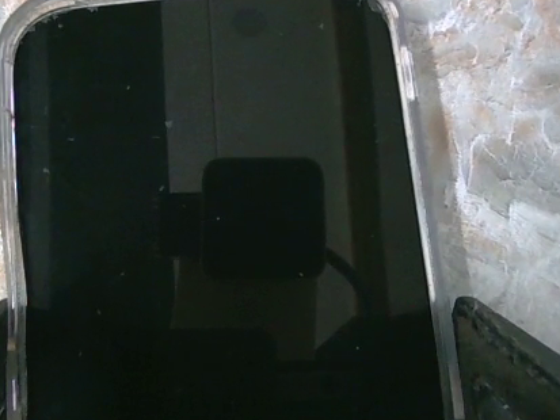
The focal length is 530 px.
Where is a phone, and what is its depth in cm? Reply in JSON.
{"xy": [224, 273], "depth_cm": 9.4}
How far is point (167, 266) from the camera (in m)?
0.094
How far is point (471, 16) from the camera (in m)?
0.106
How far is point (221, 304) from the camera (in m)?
0.094
